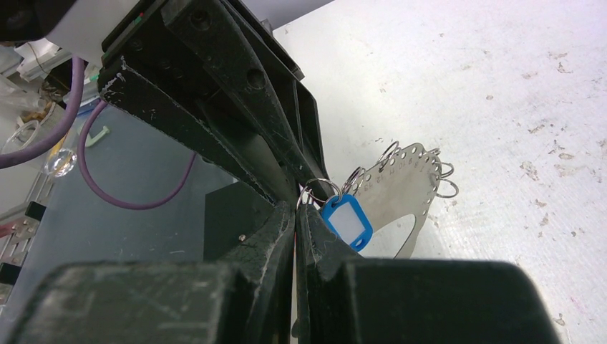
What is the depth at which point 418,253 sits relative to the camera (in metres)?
0.289

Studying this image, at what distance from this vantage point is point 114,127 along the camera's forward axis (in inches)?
26.15

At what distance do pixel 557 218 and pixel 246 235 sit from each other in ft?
1.007

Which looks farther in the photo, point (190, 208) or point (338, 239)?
point (190, 208)

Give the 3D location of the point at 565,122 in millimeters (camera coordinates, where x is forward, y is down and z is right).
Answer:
(301, -48, 260)

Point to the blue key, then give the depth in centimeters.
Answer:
[347,221], 16.7 centimeters

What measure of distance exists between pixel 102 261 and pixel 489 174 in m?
0.517

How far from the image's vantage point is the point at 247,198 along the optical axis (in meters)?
0.404

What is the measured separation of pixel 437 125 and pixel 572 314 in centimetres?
20.9

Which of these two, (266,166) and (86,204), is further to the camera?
(86,204)

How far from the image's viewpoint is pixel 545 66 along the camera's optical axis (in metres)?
0.342

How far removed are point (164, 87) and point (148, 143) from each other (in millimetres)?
483

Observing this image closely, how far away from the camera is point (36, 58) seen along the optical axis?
108.2cm

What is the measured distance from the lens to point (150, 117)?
0.145 metres

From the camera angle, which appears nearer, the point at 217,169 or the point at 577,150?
the point at 577,150

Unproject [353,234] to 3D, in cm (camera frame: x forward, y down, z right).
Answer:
(17.1, 3.5, 2.9)

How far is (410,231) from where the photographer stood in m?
0.298

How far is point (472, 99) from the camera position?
1.170 feet
